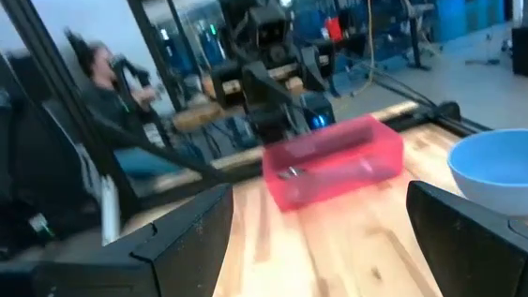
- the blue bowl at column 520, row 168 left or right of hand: Right.
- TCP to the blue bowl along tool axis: 0.299 metres.
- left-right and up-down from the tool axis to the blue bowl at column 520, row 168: Right by 0.305 metres, down by 0.126 metres.
